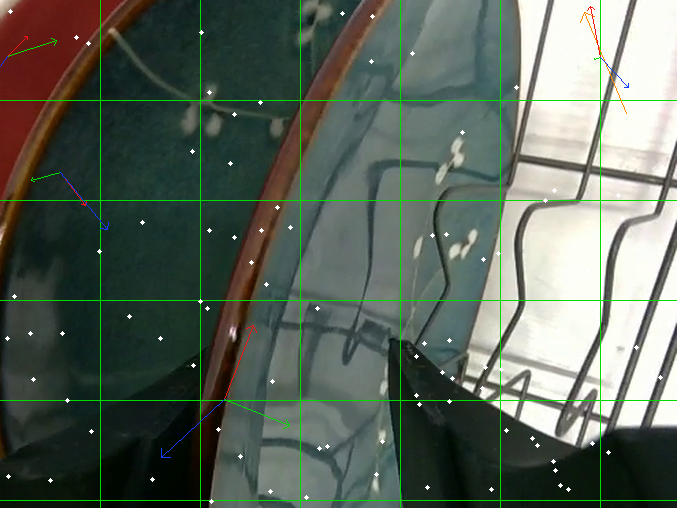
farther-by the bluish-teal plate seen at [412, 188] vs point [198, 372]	7.1 cm.
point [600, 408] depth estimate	26.1 cm.
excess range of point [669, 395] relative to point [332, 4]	9.3 cm.
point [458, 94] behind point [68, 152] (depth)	7.0 cm.
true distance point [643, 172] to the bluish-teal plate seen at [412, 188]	12.4 cm.
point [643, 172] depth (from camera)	23.9 cm.
